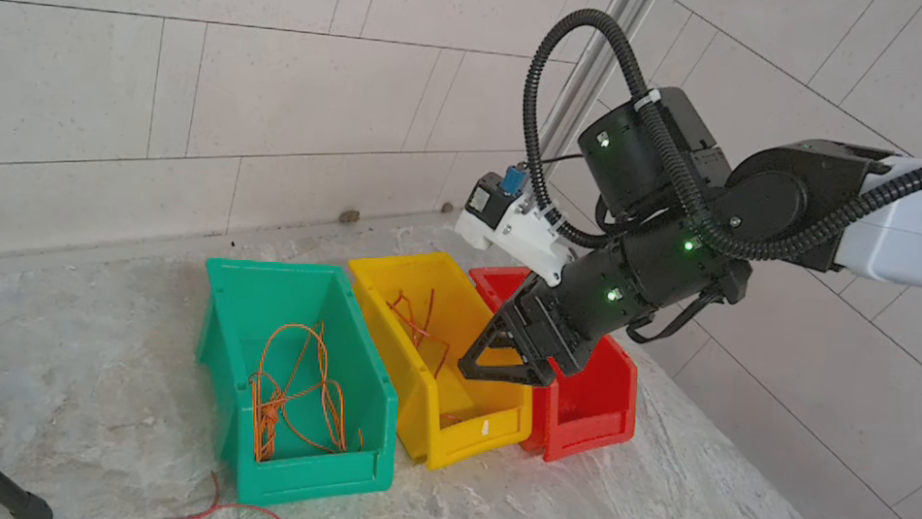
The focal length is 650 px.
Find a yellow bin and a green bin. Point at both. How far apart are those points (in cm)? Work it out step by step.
Yellow bin: at (427, 312), depth: about 65.6 cm
Green bin: at (266, 297), depth: about 54.6 cm
Gap in the image plane: about 14.6 cm
Depth gap = 65.6 - 54.6 = 11.0 cm
Total distance = sqrt(gap in the image plane^2 + depth gap^2) = sqrt(14.6^2 + 11.0^2) = 18.3 cm
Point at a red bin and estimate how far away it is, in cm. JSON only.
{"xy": [576, 426], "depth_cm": 58.4}
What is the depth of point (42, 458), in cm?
43.7
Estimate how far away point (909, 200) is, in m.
0.31
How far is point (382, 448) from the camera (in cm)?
47.8
